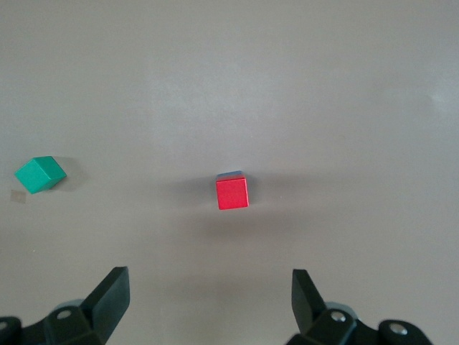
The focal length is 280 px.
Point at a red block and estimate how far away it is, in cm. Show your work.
Position in the image: (232, 185)
Edge pixels: (216, 192), (247, 188)
Size in the image = √((247 − 216)² + (192 − 188)²) = 31 px
True size ≈ 5.0 cm
Depth = focal length × true size ÷ size in the image = 280 × 5.0 ÷ 31 = 45.2 cm
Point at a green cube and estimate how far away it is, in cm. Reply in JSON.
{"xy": [41, 172], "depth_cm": 49.8}
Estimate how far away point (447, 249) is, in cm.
57.5
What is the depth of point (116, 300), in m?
0.135
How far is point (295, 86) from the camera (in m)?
0.526
